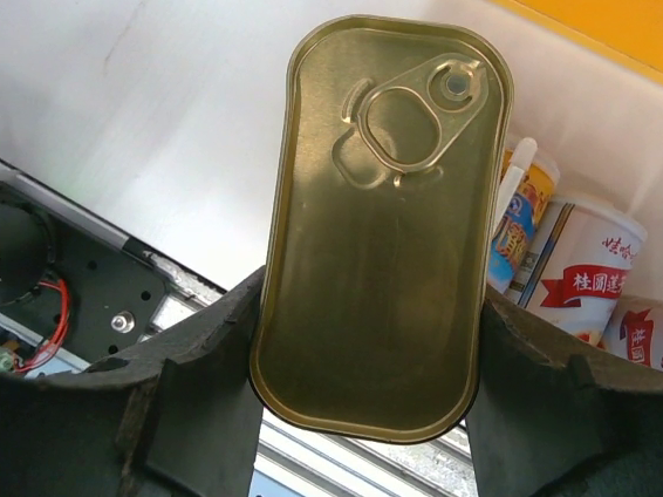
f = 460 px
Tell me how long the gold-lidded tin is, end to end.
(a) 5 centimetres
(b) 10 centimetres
b
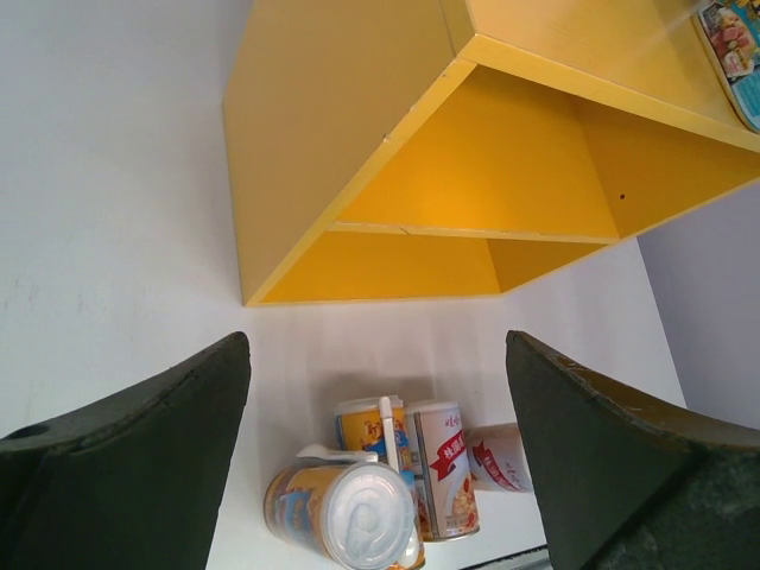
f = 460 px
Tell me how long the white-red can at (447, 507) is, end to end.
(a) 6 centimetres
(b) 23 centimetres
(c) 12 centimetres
c
